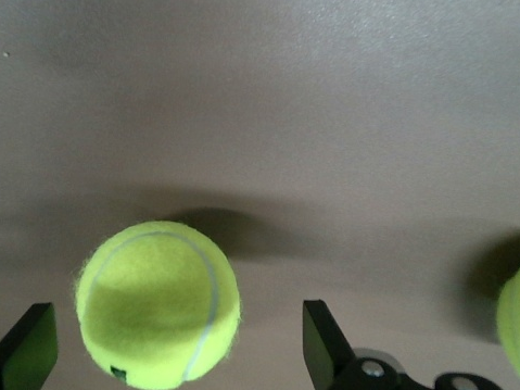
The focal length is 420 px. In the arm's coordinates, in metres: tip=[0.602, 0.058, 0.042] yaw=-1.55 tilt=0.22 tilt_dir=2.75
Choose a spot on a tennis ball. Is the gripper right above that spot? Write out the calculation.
Tennis ball: at (157, 306)
Spot straight below the gripper: (180, 310)
Offset right in the image: about -0.006 m
Offset up in the image: about 0.011 m
Image right, in the arm's axes = (cos(yaw), sin(yaw)) = (cos(-1.55), sin(-1.55)) = (0.021, -1.000)
Image up, in the arm's axes = (-sin(yaw), cos(yaw)) = (1.000, 0.021)
Move = offset right * image right + offset up * image up = -0.006 * (0.021, -1.000) + 0.011 * (1.000, 0.021) = (0.011, 0.006) m
Target = tip + move = (0.602, 0.058) + (0.011, 0.006) = (0.613, 0.064) m
Length of the move = sqrt(0.011^2 + 0.006^2) = 0.013 m
Lined up (within 0.02 m)? 0.013 < 0.02, so yes
